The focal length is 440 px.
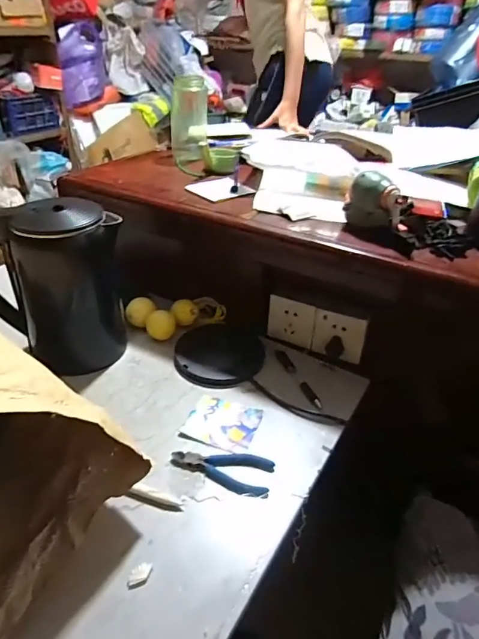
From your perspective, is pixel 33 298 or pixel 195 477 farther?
pixel 33 298

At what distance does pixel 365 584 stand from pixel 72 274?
0.64m

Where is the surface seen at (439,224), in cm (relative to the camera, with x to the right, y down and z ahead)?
(29.9, -14.2, 66.0)

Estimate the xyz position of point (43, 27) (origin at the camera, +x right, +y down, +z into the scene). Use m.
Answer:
(-0.921, -1.373, 2.071)

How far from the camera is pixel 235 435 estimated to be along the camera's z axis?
60.3 cm

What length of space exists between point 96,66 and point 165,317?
2328 mm

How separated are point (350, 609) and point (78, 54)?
2.68 m

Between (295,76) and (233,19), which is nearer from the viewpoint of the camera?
(295,76)

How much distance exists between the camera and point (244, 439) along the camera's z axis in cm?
60.0

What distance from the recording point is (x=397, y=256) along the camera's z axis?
61.3cm

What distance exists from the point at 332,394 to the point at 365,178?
0.33m

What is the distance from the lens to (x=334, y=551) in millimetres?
714

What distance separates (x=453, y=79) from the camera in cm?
213.6

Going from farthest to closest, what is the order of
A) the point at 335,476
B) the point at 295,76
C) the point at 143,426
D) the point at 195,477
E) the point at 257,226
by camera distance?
the point at 295,76
the point at 335,476
the point at 257,226
the point at 143,426
the point at 195,477

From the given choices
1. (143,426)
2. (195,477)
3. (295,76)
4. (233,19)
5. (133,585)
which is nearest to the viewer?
(133,585)

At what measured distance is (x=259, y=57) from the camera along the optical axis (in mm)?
1424

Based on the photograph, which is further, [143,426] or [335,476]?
[335,476]

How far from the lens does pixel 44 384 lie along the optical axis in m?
0.39

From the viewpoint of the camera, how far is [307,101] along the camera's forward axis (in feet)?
4.45

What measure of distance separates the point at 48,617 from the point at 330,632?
421 mm

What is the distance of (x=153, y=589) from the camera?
0.44 m

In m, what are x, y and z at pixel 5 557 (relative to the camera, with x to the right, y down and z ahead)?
(-0.236, 0.239, 0.443)

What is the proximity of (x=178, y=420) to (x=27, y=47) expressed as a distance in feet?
7.58
